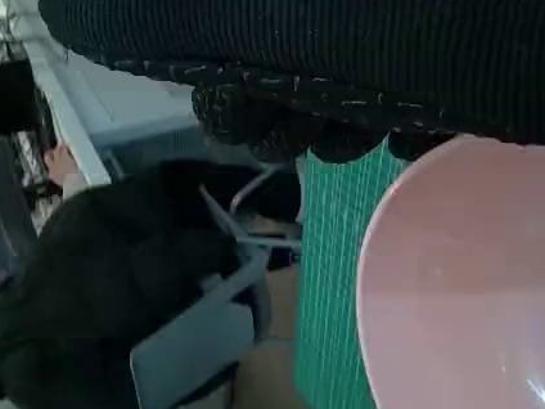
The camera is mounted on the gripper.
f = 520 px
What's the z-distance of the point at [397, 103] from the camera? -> 6.4 cm.
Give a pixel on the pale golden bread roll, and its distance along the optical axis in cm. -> Not in this picture.
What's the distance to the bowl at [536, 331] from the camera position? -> 16.5 cm.
